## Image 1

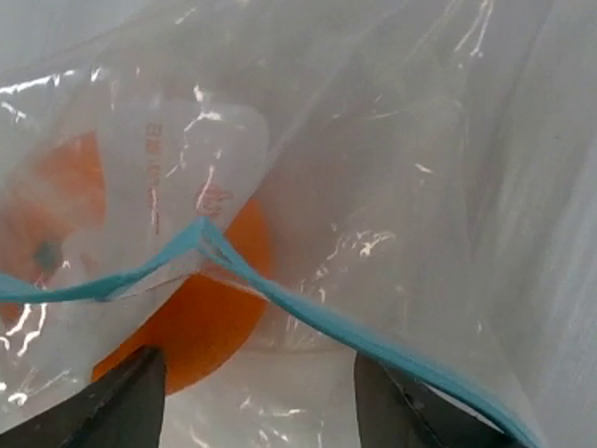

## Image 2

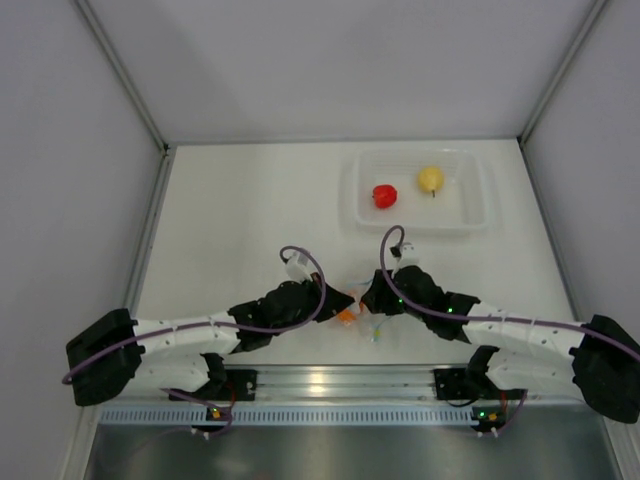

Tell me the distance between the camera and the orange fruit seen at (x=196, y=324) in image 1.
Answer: 15.3 cm.
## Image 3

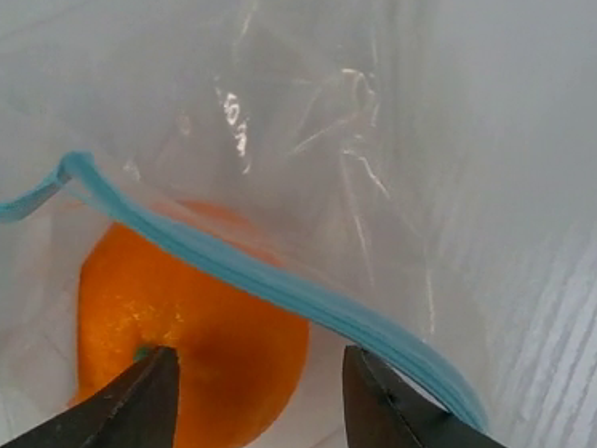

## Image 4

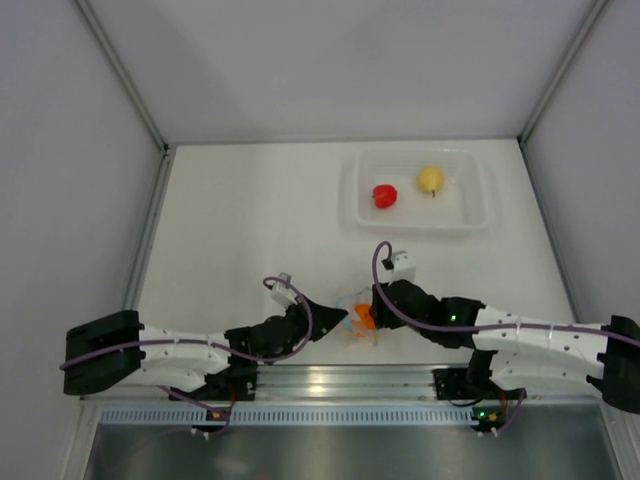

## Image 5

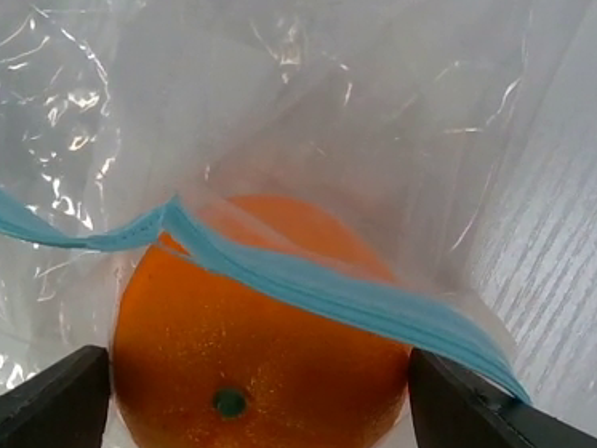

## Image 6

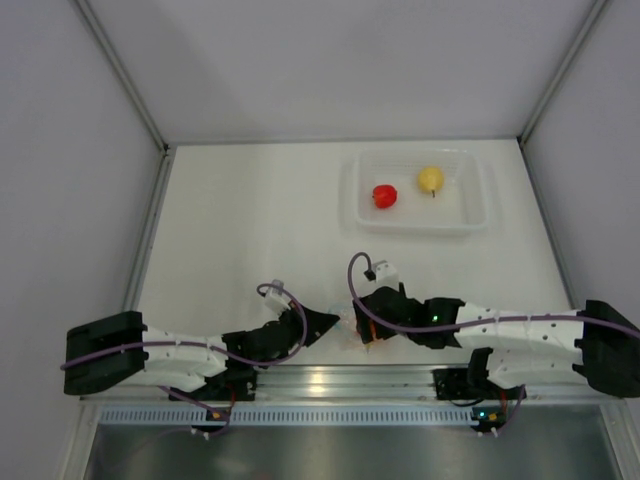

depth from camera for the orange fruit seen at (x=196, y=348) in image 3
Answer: 15.5 cm.
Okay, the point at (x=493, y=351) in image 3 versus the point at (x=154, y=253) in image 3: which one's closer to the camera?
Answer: The point at (x=154, y=253) in image 3.
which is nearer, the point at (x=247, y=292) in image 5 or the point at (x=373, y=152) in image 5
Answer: The point at (x=247, y=292) in image 5.
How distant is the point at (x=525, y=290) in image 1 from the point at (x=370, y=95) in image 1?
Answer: 7.1 cm.
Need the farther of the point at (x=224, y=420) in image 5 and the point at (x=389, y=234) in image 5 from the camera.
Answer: The point at (x=389, y=234) in image 5.
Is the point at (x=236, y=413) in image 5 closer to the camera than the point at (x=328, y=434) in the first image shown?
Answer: Yes.
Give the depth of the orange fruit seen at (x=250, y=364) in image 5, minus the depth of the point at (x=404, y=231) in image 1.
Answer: -5.1 cm.
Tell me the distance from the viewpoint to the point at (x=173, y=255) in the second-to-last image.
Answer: 13.5 cm.
